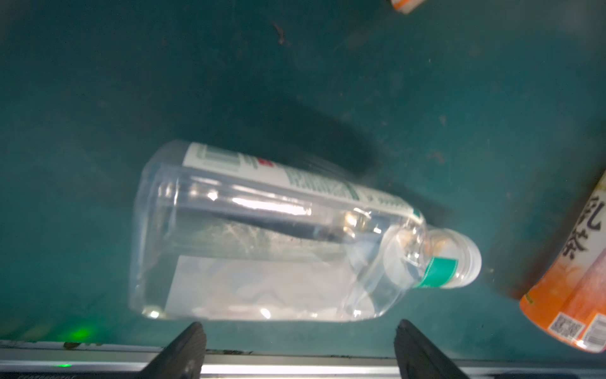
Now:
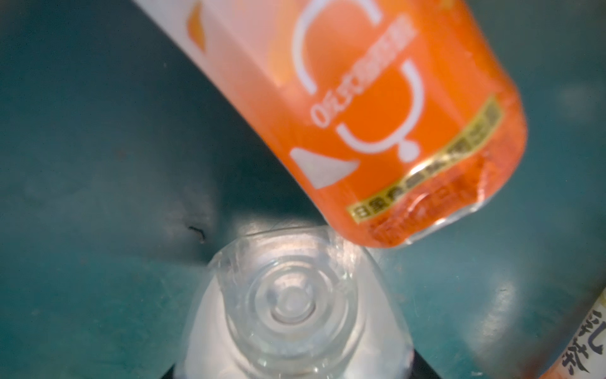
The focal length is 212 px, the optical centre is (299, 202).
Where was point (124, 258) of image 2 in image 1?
[202, 46]
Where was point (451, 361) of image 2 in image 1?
hidden
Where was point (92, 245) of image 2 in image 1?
[174, 20]
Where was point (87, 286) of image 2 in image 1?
[159, 77]
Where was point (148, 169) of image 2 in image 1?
out of view
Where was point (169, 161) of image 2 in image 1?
out of view
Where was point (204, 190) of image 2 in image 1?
out of view
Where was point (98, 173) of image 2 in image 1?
out of view
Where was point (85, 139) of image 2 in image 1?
out of view
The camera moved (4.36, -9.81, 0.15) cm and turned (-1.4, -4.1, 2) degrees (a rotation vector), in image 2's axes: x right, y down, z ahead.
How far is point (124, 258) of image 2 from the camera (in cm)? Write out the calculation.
Match in image 1: (202, 46)
Lens distortion: small, but non-square pixels can throw off triangulation
Depth ~ 10.4 cm
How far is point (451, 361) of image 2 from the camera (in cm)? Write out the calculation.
Match in image 1: hidden, so can't triangulate
Depth ~ 18.3 cm
